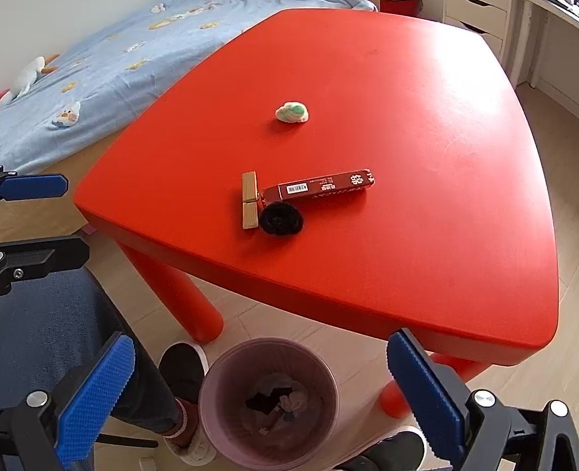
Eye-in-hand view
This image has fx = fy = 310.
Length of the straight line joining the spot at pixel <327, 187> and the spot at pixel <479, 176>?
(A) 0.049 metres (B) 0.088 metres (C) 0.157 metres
C
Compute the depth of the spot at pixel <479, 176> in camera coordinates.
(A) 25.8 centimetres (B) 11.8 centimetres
A
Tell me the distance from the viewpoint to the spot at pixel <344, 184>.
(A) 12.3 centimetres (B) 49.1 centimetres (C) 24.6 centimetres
C
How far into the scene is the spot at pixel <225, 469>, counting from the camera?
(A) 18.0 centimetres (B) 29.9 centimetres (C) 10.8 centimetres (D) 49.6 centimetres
D
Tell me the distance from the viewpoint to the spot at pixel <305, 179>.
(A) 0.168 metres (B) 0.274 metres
B
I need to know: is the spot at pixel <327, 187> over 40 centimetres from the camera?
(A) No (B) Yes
A
